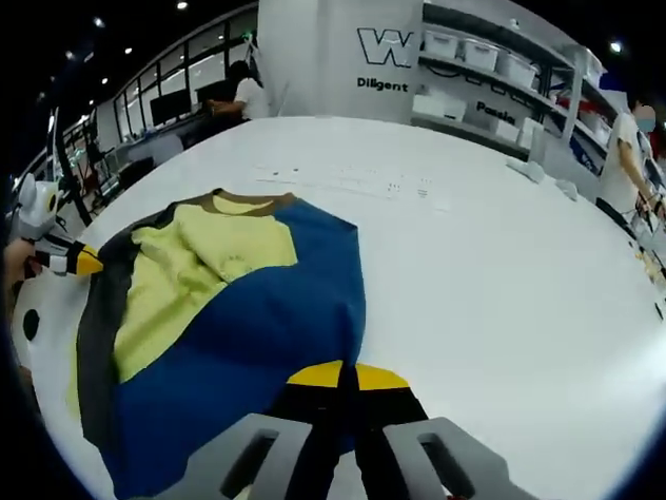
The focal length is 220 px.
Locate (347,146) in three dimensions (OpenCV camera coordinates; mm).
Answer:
(29, -230, 454)

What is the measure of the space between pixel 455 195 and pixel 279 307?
1.008ft

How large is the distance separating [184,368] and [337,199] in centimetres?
24.3

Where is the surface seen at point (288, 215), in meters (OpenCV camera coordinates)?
(-0.049, -0.037, 0.238)

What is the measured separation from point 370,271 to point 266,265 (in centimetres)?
8.9

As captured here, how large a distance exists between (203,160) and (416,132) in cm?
64.3

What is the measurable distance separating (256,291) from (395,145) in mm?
492

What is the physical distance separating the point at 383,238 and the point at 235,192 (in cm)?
22.5

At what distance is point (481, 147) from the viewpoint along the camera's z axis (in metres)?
0.62

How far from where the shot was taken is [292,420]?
0.188ft

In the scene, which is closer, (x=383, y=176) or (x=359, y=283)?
(x=359, y=283)

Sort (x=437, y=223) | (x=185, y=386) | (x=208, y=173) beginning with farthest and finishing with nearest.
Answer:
(x=208, y=173) > (x=437, y=223) > (x=185, y=386)

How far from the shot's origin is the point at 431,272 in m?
0.19

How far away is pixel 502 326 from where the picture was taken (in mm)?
141

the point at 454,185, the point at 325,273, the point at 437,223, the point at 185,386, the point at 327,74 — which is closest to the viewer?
the point at 185,386

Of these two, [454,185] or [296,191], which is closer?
[296,191]

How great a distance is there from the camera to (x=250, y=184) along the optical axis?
0.32 metres

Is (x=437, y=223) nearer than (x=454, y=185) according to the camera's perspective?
Yes

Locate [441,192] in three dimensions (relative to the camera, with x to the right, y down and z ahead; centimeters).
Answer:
(16.4, -9.0, 30.5)

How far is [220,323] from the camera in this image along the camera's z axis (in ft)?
0.39

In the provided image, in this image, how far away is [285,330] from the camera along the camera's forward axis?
11.8 centimetres

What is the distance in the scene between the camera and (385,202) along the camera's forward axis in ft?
0.90

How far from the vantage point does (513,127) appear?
1243mm
